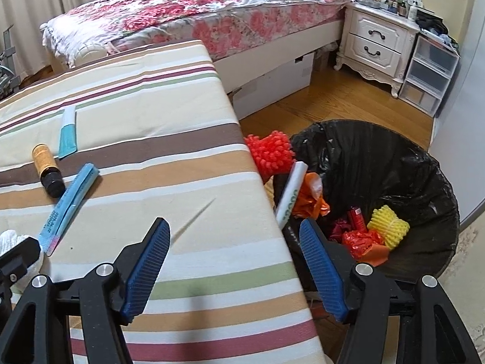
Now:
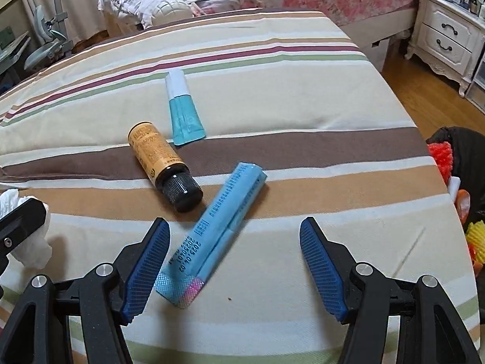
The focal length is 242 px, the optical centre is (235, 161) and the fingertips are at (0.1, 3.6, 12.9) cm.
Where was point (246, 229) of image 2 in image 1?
[85, 204]
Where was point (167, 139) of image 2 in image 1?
[54, 155]
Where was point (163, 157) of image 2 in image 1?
[44, 164]
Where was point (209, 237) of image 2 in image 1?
[62, 209]
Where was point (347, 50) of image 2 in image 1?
[199, 71]
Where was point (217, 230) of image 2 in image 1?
[66, 205]
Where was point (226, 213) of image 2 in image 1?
[71, 194]
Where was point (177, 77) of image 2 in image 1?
[70, 111]
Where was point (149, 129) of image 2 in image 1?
[42, 148]
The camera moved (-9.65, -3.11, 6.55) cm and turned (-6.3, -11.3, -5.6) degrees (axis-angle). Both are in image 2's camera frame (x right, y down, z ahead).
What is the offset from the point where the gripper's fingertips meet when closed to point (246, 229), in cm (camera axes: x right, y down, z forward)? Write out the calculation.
In image 1: (85, 204)
Lens distortion: too large to triangulate
Depth ≈ 12.7 cm
Right of the camera = (x - centre x) · depth / focal length = (246 - 235) · 12.7 / 242 = 0.6 cm
Down from the camera = (y - centre y) · depth / focal length = (229 - 161) · 12.7 / 242 = 3.6 cm
From the fingertips = (right, down, depth) - fingertips = (0.6, 3.6, 12.7) - (0.1, 3.6, 12.9) = (0.5, 0.0, -0.2) cm
Would closing now pinch that exact spot? yes
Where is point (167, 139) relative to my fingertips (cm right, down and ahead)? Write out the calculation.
In image 1: (54, 155)
Lens distortion: too large to triangulate
Depth ≈ 17.4 cm
Right of the camera ≈ -5.1 cm
Down from the camera ≈ -1.6 cm
From the fingertips = (right, down, depth) - fingertips = (-5.1, -1.6, 17.4) - (0.1, 3.6, 12.9) = (-5.2, -5.2, 4.5) cm
Would closing now pinch that exact spot? no
